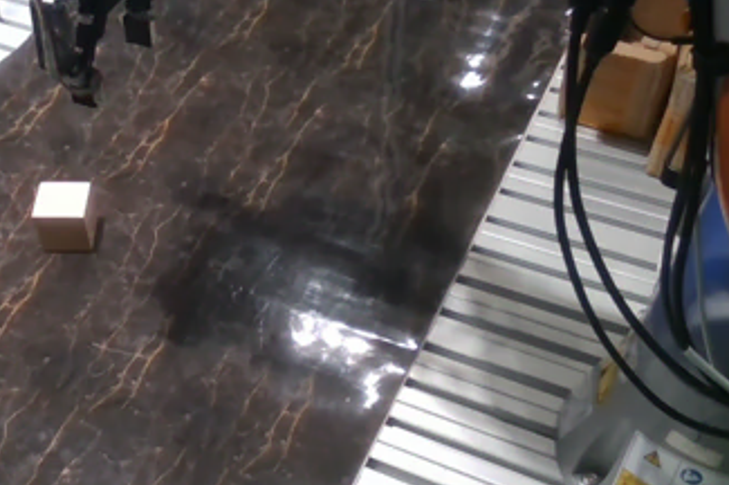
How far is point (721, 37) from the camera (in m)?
0.499
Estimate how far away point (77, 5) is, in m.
0.754
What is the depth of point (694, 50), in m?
0.525
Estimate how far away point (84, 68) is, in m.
0.778
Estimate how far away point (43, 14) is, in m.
0.734
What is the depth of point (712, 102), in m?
0.514
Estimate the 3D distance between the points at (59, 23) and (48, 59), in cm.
4.0
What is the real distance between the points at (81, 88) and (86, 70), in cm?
1.6
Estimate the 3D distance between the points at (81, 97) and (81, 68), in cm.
2.9
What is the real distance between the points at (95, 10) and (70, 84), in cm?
6.2
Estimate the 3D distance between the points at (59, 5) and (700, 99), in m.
0.427
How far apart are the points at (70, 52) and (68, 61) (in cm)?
0.7
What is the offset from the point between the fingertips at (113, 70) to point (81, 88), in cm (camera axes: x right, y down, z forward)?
-1.8, 2.4, -4.7
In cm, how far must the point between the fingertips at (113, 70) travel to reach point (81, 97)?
5.6
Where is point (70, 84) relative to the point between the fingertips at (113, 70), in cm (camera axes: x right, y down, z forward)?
-2.6, 2.1, -5.0
